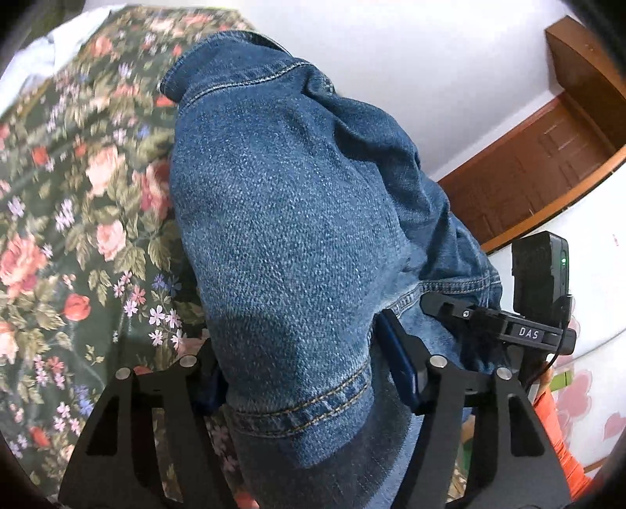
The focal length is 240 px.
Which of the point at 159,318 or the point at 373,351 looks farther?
the point at 159,318

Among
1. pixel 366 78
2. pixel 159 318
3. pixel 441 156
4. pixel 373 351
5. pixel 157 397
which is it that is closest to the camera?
pixel 157 397

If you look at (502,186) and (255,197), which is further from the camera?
(502,186)

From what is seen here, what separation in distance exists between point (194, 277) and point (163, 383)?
13.7 cm

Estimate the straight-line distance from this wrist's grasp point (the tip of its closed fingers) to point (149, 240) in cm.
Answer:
15.6

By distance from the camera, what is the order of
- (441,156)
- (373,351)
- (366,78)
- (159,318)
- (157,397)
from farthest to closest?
(441,156)
(366,78)
(159,318)
(373,351)
(157,397)

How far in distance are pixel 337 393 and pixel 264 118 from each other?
10.6 cm

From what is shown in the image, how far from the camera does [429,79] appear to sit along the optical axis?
1.14m

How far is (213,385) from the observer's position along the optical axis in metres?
0.06

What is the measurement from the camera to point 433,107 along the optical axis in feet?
4.45

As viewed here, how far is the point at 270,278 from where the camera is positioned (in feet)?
0.22

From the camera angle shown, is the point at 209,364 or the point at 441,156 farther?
the point at 441,156

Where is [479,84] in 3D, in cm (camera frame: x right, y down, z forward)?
(121.3, -122.4, 110.7)

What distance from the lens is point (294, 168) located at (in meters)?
0.08

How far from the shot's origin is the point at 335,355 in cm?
7.0

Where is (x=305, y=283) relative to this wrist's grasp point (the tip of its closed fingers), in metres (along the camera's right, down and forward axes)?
(-0.002, -0.026, -0.061)

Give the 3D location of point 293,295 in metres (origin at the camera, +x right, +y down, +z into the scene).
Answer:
(-0.006, 0.012, 0.068)

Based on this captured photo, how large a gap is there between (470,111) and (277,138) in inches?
82.17

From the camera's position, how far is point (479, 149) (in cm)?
165.2

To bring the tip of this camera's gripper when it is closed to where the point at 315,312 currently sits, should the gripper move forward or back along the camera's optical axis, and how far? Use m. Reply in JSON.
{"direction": "back", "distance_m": 0.062}

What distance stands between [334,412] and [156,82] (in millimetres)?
433

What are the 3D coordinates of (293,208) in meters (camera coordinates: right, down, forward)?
(-0.006, -0.014, 0.076)

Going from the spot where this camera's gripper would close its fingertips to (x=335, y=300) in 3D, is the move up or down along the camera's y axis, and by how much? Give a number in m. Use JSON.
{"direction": "up", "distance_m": 0.020}

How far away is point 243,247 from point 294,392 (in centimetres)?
4.6

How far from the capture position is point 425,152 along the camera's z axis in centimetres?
180.1

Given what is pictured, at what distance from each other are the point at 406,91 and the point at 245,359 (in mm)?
1731

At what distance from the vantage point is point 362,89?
123.1 cm
